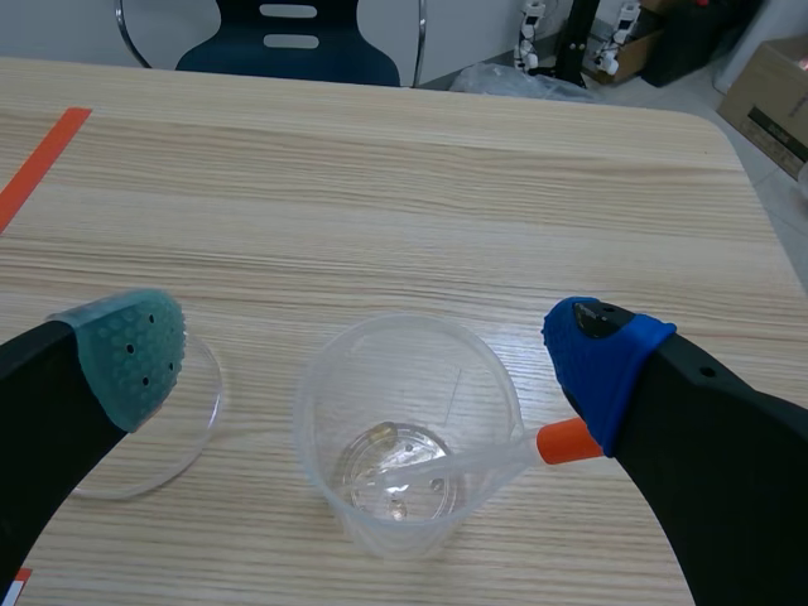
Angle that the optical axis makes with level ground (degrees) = 56
